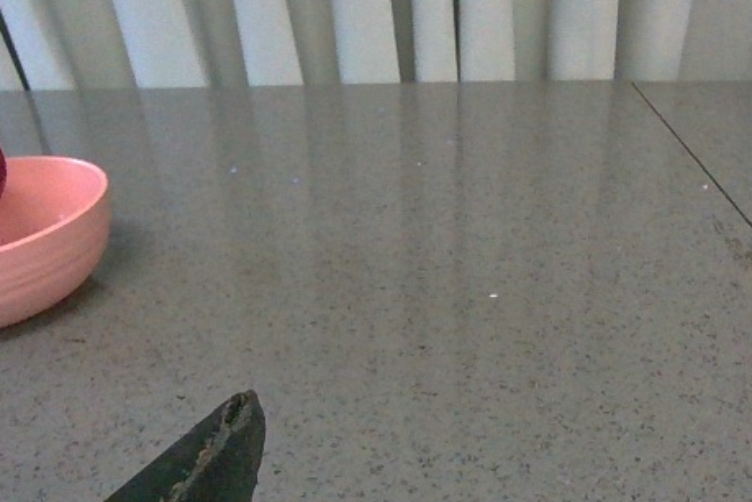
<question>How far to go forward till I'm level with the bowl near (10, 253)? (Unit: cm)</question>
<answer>17.2cm.</answer>
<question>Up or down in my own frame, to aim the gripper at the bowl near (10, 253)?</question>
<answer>Down.</answer>
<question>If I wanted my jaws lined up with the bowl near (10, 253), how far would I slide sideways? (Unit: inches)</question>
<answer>8.1in left.</answer>
